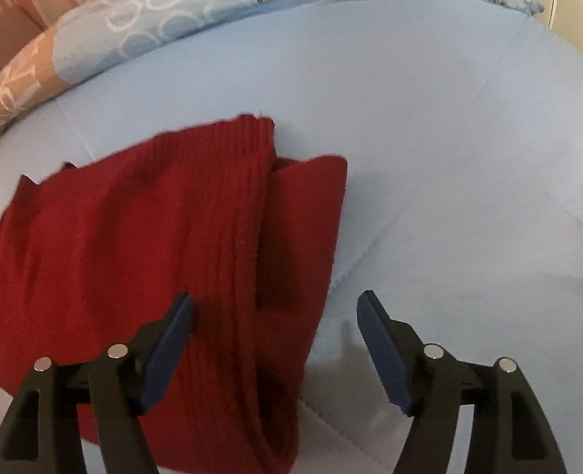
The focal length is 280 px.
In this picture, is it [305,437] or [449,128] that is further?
[449,128]

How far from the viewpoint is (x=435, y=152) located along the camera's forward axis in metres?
0.204

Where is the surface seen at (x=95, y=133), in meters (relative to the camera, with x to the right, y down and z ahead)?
(-0.282, -0.147, 0.312)

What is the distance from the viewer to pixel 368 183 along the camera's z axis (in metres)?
0.201

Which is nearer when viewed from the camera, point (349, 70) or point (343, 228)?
point (343, 228)

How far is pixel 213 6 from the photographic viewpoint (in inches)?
14.81

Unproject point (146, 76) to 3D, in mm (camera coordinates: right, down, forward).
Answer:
(-237, -266, 364)

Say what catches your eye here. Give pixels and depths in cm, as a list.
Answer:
- bare sheet (477,161): 19.4 cm
- garment (128,243): 16.4 cm

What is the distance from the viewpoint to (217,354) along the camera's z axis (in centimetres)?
11.4

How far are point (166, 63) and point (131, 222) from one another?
1.156 ft

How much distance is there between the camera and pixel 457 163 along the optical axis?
19.6 centimetres

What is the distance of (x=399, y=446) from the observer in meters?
0.119

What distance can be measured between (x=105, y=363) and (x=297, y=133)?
0.222 meters

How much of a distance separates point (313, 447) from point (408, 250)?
136mm

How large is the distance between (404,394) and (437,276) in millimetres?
115

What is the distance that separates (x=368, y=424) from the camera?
0.428ft

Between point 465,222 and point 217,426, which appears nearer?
point 217,426

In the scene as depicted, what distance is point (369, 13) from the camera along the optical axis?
1.103 feet
